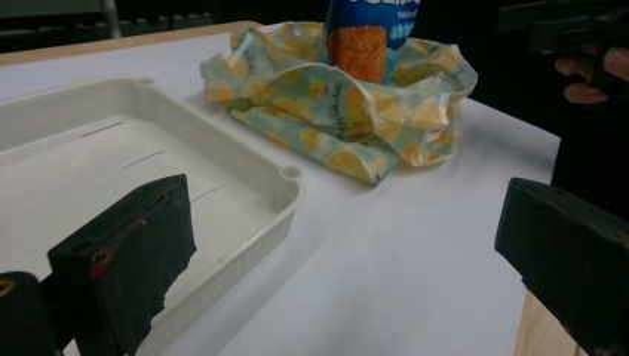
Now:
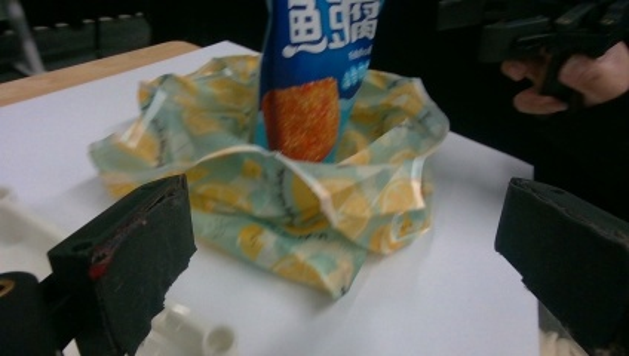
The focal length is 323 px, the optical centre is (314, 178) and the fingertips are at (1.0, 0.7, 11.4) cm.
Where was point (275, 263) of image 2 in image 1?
[327, 153]
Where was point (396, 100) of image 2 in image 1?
[435, 59]
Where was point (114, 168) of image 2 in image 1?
[217, 78]
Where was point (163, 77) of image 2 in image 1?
[250, 29]
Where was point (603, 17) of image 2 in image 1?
out of view
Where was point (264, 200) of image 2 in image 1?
[323, 113]
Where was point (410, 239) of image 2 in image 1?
[434, 164]
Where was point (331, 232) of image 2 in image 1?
[371, 140]
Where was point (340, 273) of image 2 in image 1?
[376, 165]
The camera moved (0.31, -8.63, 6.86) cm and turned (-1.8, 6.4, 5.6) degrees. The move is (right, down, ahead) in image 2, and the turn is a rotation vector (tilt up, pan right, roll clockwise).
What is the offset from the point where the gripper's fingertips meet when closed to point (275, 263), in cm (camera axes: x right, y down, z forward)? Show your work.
In image 1: (327, 153)
Lens distortion: small
With the camera's turn undone = (327, 153) rotated by (1.8, -6.4, -5.6) degrees = (288, 143)
Disparity in y = 143 - 263 = -120 px
Pixels from centre = 143 - 178 = -35 px
Depth = (focal length * move down - pixels from centre * move ahead) / disparity = (323 * (-8.63) - (-35) * 6.86) / (-120) = (-2787.49 - (-240.1)) / (-120) = -2547.39 / (-120) = 21.2 cm
Right of the camera = (x - centre x) * depth / focal length = (275 - 314) * 21.2 / 323 = -2.6 cm
Down from the camera = (y - centre y) * depth / focal length = (263 - 178) * 21.2 / 323 = 5.6 cm
From the fingertips = (right, down, depth) - fingertips = (-2.6, 5.6, 21.2) - (1.0, 0.7, 11.4) = (-3.6, 4.9, 9.8) cm
Between the fingers? no
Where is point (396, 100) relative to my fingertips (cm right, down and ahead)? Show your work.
In image 1: (435, 59)
Lens distortion: small
With the camera's turn undone = (435, 59) rotated by (1.8, -6.4, -5.6) degrees = (384, 42)
Disparity in y = 42 - 100 = -58 px
Pixels from centre = 42 - 178 = -136 px
Depth = (focal length * move down - pixels from centre * move ahead) / disparity = (323 * (-8.63) - (-136) * 6.86) / (-58) = (-2787.49 - (-932.96)) / (-58) = -1854.53 / (-58) = 32.0 cm
Right of the camera = (x - centre x) * depth / focal length = (396 - 314) * 32.0 / 323 = 8.1 cm
Down from the camera = (y - centre y) * depth / focal length = (100 - 178) * 32.0 / 323 = -7.7 cm
From the fingertips = (right, down, depth) - fingertips = (8.1, -7.7, 32.0) - (1.0, 0.7, 11.4) = (7.1, -8.4, 20.6) cm
Between the fingers? no
